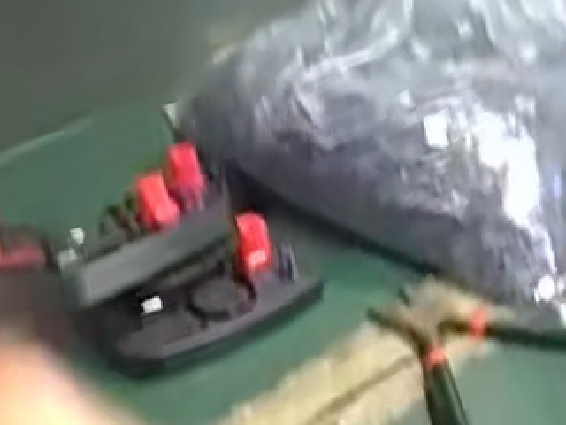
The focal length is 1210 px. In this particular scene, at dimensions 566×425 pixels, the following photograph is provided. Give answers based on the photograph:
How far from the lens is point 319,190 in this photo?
0.627m

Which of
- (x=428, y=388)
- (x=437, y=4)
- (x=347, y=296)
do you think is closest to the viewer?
(x=428, y=388)

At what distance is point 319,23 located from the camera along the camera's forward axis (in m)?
0.653

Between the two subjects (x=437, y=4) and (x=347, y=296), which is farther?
(x=437, y=4)

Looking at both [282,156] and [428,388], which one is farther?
[282,156]

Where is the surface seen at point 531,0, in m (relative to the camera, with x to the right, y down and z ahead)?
(0.136, -0.116, 0.675)

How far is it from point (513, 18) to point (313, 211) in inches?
6.11

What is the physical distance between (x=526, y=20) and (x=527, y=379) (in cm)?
22.3

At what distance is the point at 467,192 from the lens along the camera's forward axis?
1.919 feet

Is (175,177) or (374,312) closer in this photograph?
(374,312)

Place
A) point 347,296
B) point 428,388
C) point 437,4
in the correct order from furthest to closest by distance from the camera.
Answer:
1. point 437,4
2. point 347,296
3. point 428,388

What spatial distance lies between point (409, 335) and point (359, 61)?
0.149 meters

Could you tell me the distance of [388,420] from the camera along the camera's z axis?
527 mm

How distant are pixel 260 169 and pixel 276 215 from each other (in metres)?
0.029

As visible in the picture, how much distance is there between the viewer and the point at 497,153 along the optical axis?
0.592 meters

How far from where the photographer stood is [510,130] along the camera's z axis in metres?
0.598

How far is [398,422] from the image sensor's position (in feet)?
1.718

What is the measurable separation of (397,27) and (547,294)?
0.155 meters

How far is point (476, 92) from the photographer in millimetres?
618

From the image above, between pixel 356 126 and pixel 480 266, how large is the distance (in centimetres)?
9.1

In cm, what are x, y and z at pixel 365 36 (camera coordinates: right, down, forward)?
(4.2, -9.0, 62.5)

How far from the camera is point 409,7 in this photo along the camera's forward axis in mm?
623

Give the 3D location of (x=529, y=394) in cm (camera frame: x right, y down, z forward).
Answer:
(10.8, 7.9, 53.8)
